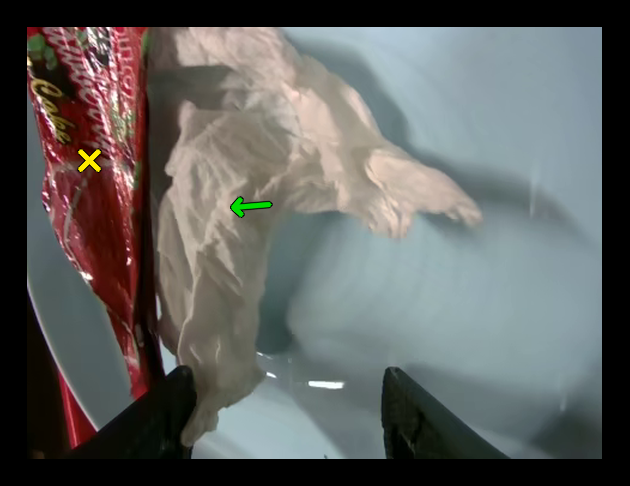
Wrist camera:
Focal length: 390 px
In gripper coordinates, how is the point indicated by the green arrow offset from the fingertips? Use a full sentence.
Expressed in the hand's own frame, the displacement to the point indicated by the green arrow is 1.3 centimeters left, 4.1 centimeters up and 1.4 centimeters forward.
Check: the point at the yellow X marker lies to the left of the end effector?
yes
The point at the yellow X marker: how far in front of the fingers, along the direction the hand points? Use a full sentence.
Measured along the approach axis, the fingertips are short of the point at the yellow X marker by 3.0 centimeters.
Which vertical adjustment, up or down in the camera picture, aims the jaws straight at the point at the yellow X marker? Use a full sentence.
From the wrist cam's viewpoint, getting the tool on the point at the yellow X marker means going up.
